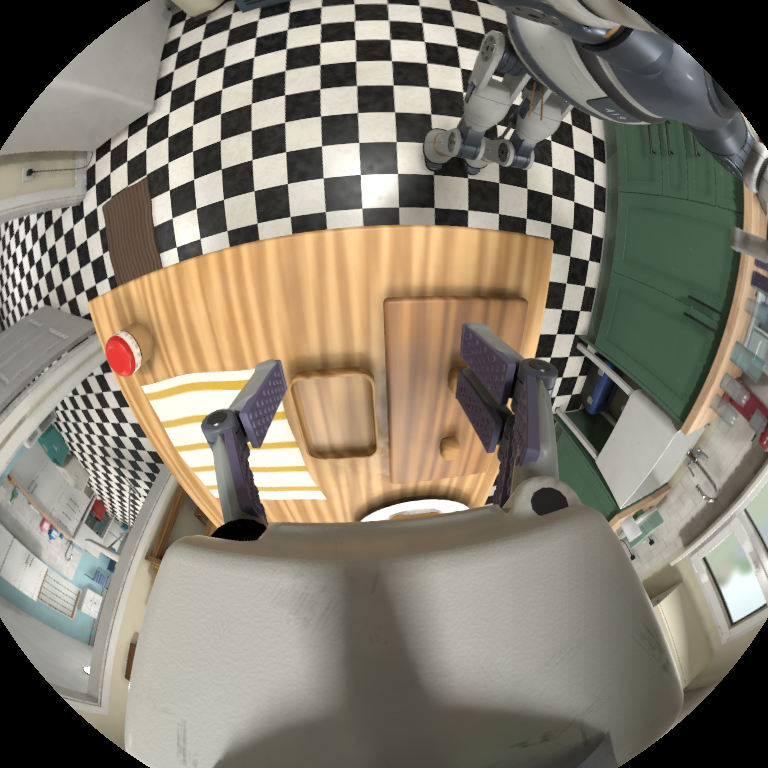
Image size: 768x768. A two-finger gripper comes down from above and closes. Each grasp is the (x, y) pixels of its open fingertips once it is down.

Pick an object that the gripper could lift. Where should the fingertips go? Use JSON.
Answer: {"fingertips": [[117, 324], [144, 372]]}

